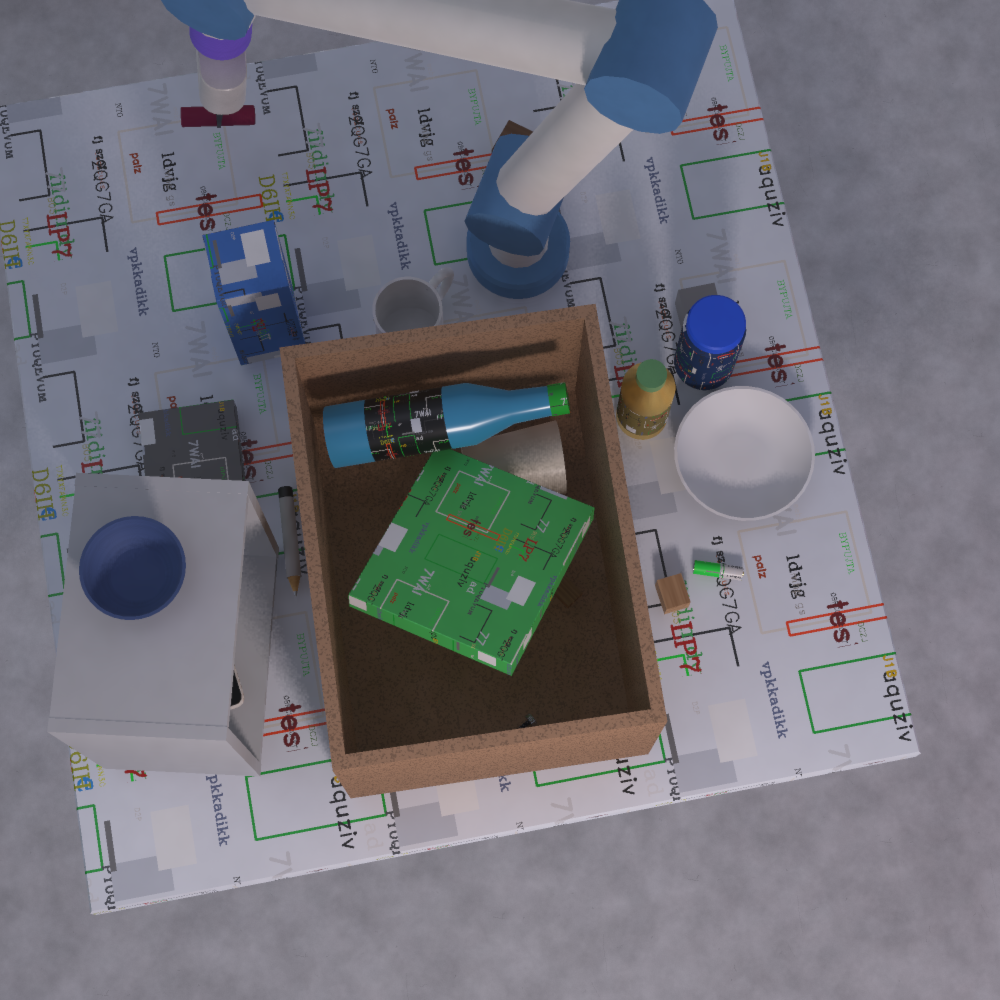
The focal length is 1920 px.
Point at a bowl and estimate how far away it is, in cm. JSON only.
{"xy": [132, 568], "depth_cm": 170.7}
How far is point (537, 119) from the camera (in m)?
2.104
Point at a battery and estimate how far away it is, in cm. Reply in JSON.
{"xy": [718, 570], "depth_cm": 195.8}
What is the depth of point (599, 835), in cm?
259.1
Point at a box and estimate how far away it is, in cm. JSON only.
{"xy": [472, 559], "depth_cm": 179.1}
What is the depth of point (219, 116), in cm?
197.4
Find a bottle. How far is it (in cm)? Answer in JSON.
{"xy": [432, 420], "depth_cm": 180.8}
